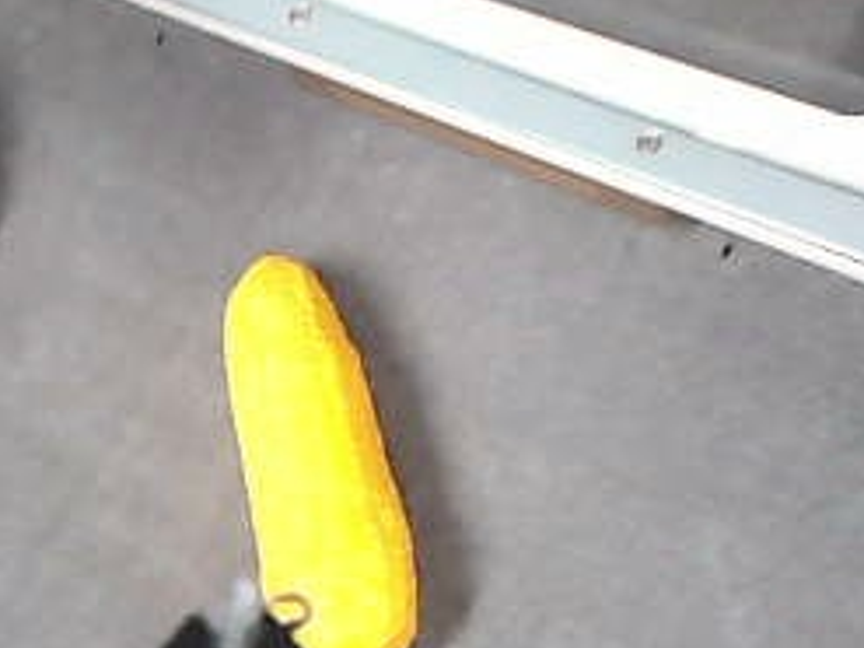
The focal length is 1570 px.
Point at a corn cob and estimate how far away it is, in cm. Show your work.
Location: (330, 527)
Edge pixels: (247, 483), (385, 460)
Apparent span = sqrt((385 - 247)**2 + (483 - 460)**2) = 140 px
Physical span ~ 4.0 cm
Depth = focal length * physical span / apparent span = 1570 * 4.0 / 140 = 44.9 cm
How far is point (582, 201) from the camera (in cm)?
49.1
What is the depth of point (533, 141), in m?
0.450
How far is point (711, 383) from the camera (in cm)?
45.3
